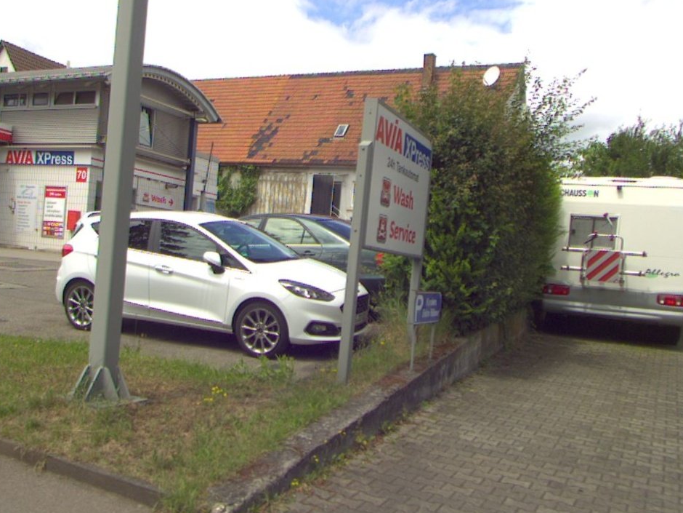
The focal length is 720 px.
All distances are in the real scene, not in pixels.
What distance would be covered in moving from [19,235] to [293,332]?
2184 centimetres

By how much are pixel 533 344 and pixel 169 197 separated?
19.9m

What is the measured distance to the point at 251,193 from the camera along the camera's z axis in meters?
40.7

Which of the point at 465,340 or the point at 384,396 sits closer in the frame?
the point at 384,396

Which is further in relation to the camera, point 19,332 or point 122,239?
point 19,332

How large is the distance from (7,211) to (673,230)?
23.2 m

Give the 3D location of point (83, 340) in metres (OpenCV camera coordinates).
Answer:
(-3.00, 0.94, 8.12)

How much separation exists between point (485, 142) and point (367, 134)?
93.1 inches

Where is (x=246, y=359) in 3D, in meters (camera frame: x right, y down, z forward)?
(-1.03, 1.08, 7.70)

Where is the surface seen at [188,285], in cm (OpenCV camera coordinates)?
(-174, 31, 803)

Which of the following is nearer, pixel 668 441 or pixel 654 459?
pixel 654 459

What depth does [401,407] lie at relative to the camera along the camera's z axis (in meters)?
6.15

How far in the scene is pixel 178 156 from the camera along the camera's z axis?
1133 inches

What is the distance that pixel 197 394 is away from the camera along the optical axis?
5584 millimetres

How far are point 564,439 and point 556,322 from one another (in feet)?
23.5

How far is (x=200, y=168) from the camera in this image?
33593 millimetres

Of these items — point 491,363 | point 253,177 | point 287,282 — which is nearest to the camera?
point 287,282

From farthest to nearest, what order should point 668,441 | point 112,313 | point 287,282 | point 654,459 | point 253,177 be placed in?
point 253,177, point 287,282, point 668,441, point 654,459, point 112,313

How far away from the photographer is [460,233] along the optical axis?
8.34 m

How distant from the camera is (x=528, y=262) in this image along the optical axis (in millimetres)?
9810

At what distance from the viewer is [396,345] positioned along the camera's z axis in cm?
794

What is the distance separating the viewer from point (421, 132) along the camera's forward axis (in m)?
7.45

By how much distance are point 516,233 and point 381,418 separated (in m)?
3.42
